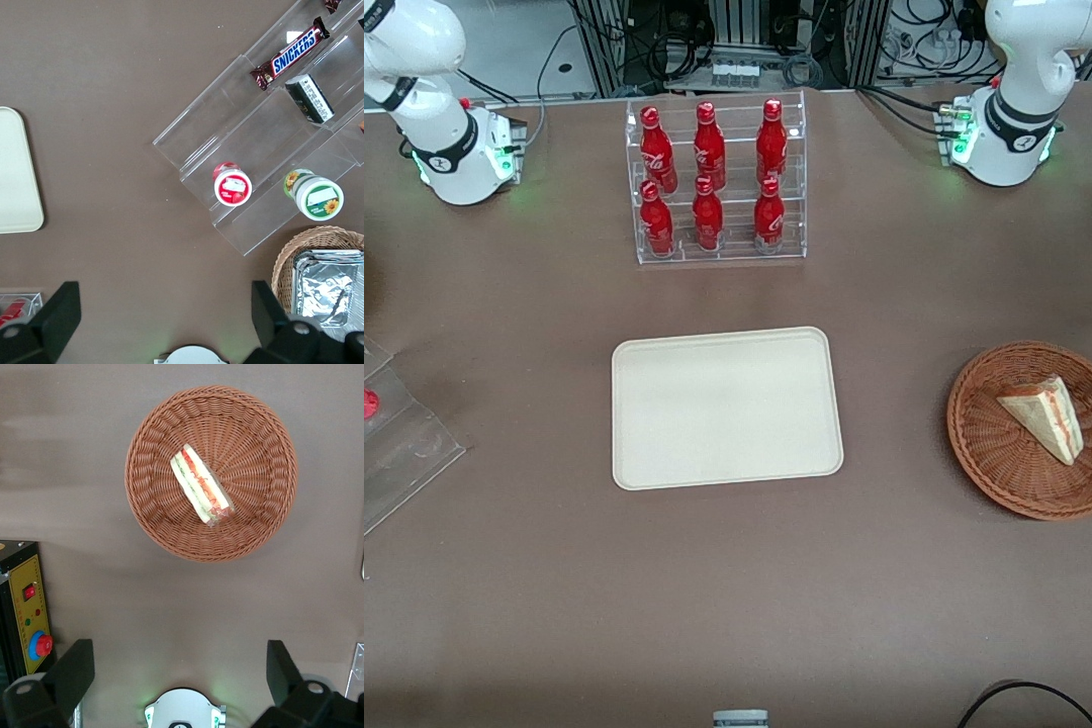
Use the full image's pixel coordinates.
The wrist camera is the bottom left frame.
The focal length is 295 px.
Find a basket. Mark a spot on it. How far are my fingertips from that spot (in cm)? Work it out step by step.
Where the fingertips would meet: pixel (182, 644), depth ≈ 16.3 cm
Basket: pixel (267, 507), depth ≈ 54.4 cm
Ahead = object depth - fingertip depth = 54.4 - 16.3 = 38.1 cm
Right of the fingertips ≈ 12.8 cm
Down from the fingertips ≈ -13.1 cm
Straight-line distance = sqrt(ahead^2 + right^2 + down^2) = sqrt(38.1^2 + 12.8^2 + (-13.1)^2) = 42.3 cm
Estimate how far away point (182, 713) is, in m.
0.65
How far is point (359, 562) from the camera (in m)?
0.60
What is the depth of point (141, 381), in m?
0.50
